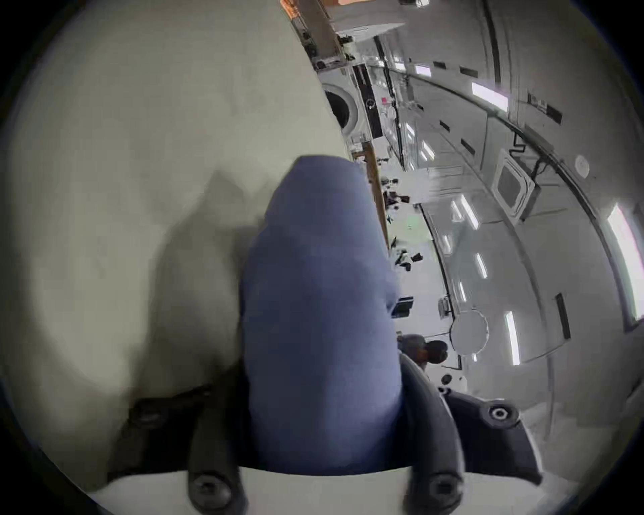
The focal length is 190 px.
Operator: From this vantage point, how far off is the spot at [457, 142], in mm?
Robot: 5977 millimeters, roughly.
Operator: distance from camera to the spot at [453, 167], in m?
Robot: Close to 5.461 meters.
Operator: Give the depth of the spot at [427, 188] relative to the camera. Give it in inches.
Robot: About 237.6 inches from the camera.
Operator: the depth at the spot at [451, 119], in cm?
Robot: It's roughly 551.3 centimeters from the lens.
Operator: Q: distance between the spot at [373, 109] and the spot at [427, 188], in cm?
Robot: They're about 633.6 centimeters apart.
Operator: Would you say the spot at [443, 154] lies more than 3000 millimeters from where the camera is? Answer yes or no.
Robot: Yes.
